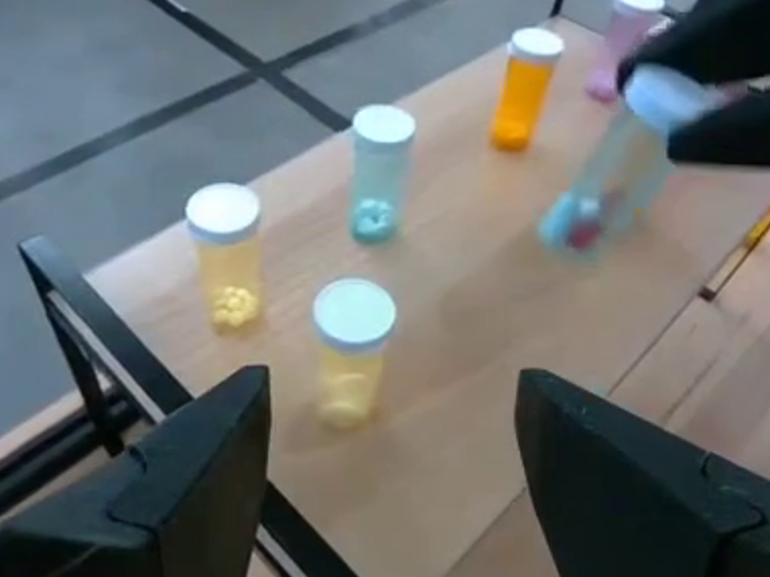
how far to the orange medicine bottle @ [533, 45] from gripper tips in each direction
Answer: Approximately 0.084 m to the right, 0.056 m up and 0.256 m forward.
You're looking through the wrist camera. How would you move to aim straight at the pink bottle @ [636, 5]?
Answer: Needs 0.155 m to the right and 0.079 m up to point at the pink bottle @ [636, 5].
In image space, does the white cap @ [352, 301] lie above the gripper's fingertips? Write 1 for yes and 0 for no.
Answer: 1.
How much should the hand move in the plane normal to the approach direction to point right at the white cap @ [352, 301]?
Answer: The in-plane displacement from the gripper axis to the white cap @ [352, 301] amounts to 0.008 m to the left and 0.023 m down.
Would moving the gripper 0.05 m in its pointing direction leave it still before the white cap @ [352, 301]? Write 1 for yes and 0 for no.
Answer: 1
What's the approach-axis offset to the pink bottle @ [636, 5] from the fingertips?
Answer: That'd be 0.309 m.
